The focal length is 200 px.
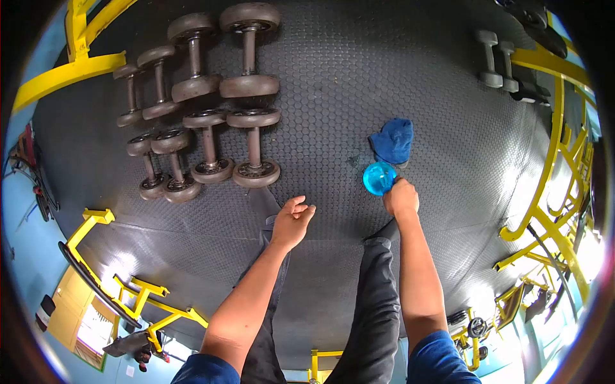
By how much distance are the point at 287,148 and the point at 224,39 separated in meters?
0.40

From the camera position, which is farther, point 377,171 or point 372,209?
point 372,209

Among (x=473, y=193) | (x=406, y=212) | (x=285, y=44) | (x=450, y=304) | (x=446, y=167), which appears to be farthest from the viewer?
(x=450, y=304)

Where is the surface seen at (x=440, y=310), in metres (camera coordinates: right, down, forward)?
(0.234, 0.217, 0.234)

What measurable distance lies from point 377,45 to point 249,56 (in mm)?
357

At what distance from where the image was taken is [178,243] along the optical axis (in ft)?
2.80

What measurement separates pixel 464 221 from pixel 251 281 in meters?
1.03

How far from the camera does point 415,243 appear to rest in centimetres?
32.0

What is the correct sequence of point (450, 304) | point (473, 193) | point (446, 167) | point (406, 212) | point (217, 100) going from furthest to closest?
1. point (450, 304)
2. point (473, 193)
3. point (446, 167)
4. point (217, 100)
5. point (406, 212)

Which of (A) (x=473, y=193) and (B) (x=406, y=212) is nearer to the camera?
(B) (x=406, y=212)

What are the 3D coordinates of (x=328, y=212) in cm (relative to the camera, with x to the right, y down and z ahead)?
(8.2, 9.6, 71.7)

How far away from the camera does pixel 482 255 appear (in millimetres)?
987

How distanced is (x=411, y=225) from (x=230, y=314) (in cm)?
35.8

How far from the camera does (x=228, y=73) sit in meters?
0.47

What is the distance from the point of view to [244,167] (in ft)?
1.80

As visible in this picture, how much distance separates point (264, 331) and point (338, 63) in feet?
2.29

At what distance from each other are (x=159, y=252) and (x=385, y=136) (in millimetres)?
1330

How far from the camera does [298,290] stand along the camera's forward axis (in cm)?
100.9

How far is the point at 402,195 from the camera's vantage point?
1.230 feet

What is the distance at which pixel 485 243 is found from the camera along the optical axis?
91.5 centimetres

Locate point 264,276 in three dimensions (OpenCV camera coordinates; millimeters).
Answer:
(-75, 162, 323)

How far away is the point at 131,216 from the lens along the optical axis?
784 millimetres

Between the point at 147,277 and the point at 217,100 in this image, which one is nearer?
the point at 217,100
